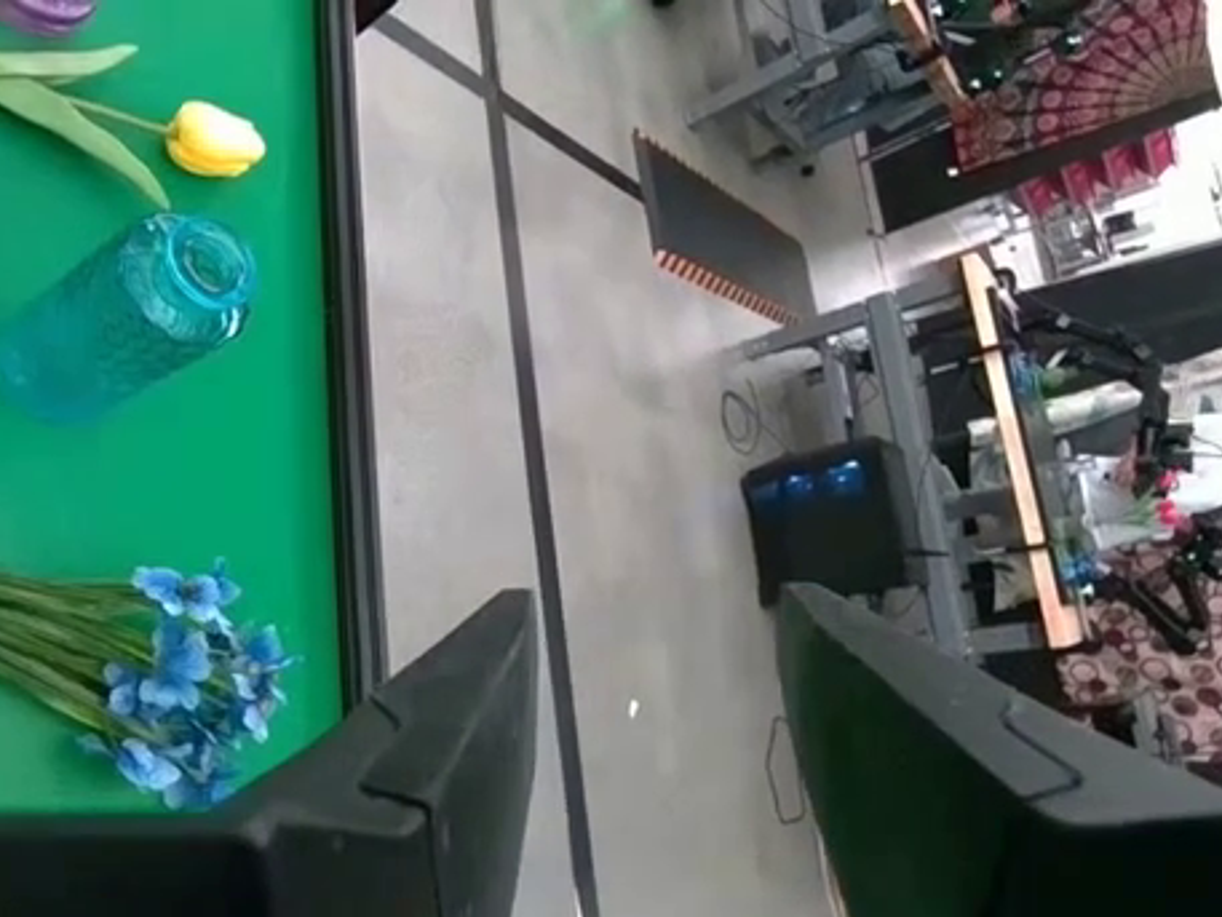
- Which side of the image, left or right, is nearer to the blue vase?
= left
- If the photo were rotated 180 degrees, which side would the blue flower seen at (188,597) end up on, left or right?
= right
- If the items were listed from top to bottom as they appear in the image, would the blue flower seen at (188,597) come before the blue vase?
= no
